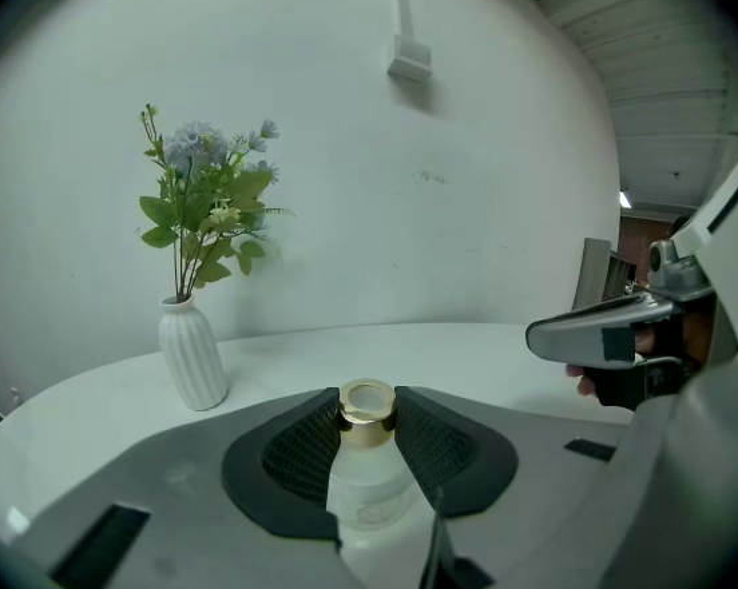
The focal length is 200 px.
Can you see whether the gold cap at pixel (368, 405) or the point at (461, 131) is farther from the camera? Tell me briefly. The point at (461, 131) is deeper.
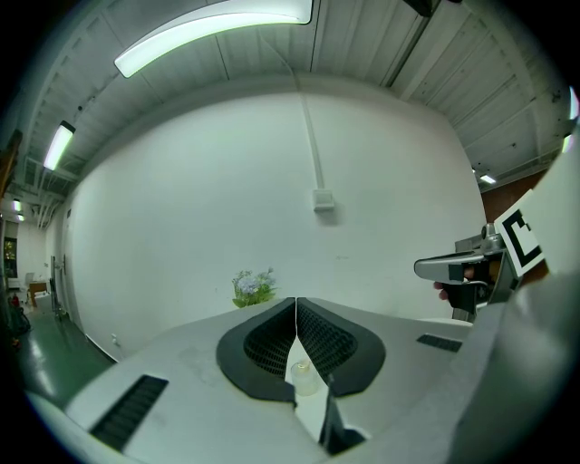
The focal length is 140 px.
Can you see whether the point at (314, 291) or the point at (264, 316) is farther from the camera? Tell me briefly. The point at (314, 291) is deeper.
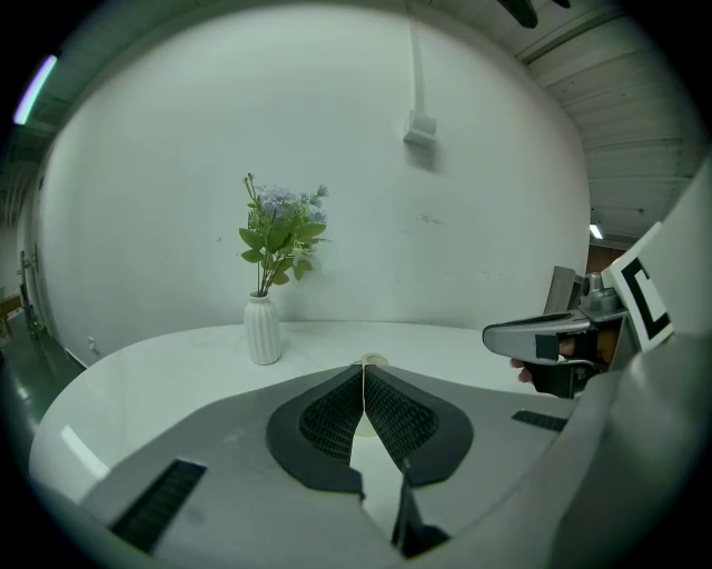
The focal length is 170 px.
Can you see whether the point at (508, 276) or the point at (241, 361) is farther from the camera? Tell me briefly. The point at (508, 276) is deeper.
